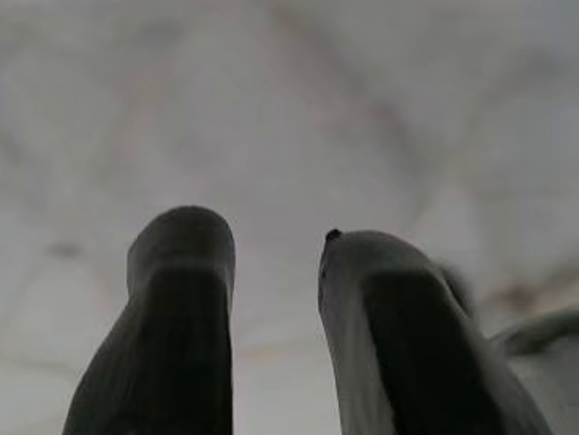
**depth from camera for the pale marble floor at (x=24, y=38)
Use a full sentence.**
Relative to the camera, the pale marble floor at (x=24, y=38) sits at a depth of 721 mm.

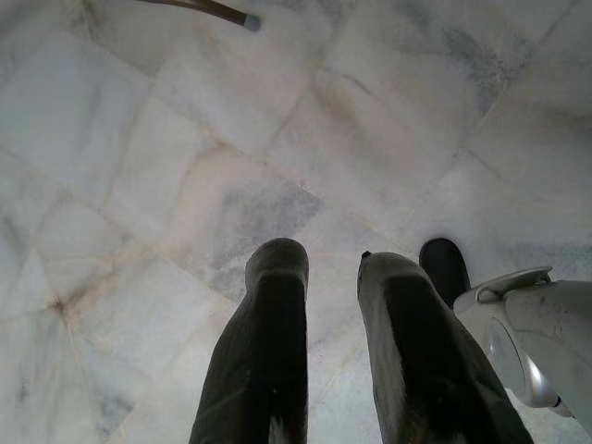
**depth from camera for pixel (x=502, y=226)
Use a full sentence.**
Relative to the camera, pixel (x=502, y=226) sits at a depth of 607 mm.

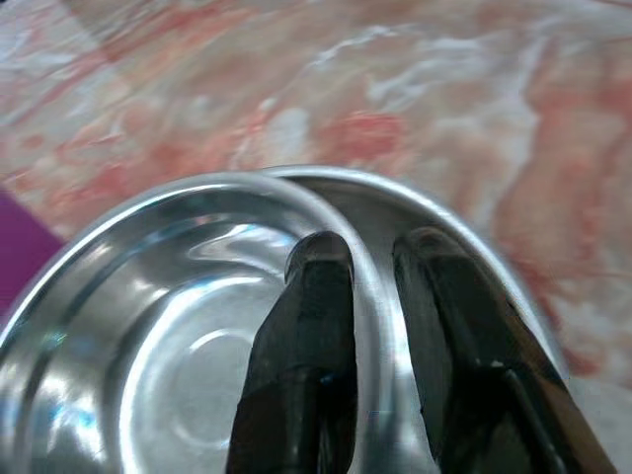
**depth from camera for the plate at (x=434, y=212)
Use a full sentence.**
Relative to the camera, the plate at (x=434, y=212) sits at a depth of 159 mm.

